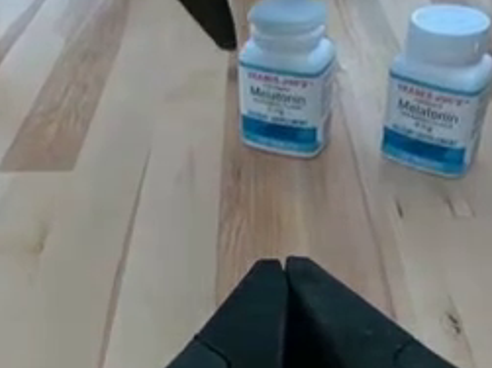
Input: What width must the gripper clear to close on the white bottle @ (443, 65) in mm? Answer in a sentence.
Output: The white bottle @ (443, 65) is approximately 49 millimeters in width.
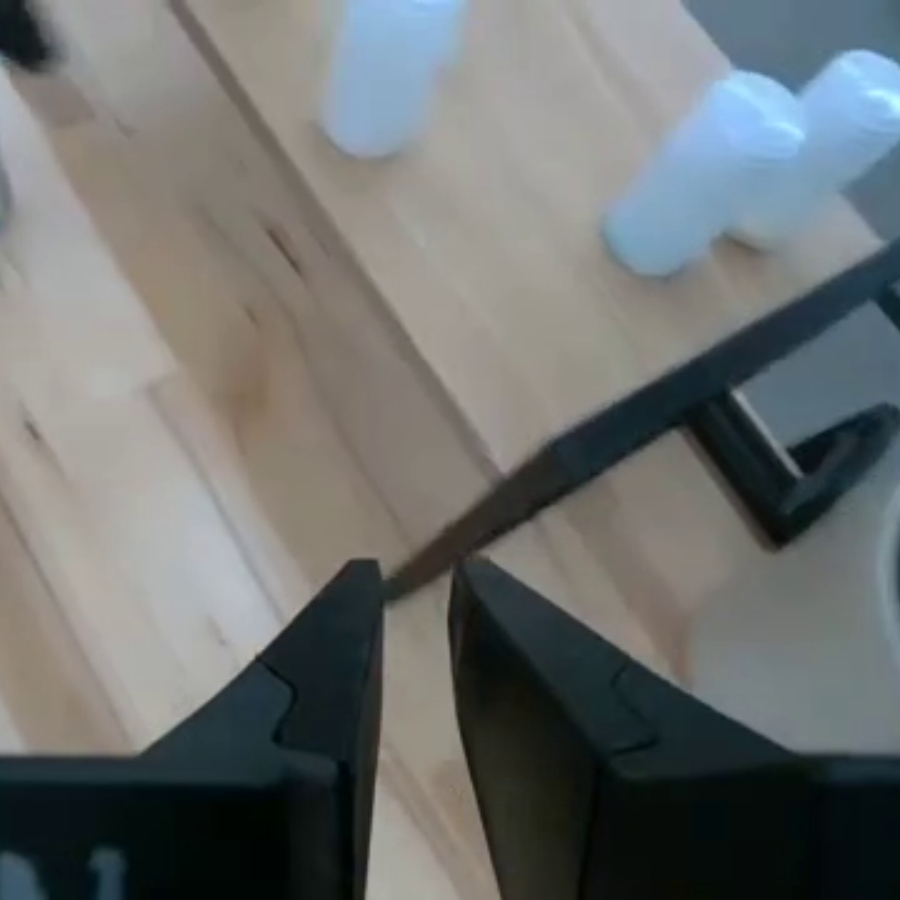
Input: What width must the gripper clear to close on the small bottle @ (733, 146) in mm? Answer in a sentence.
Output: The small bottle @ (733, 146) is approximately 31 millimeters in width.
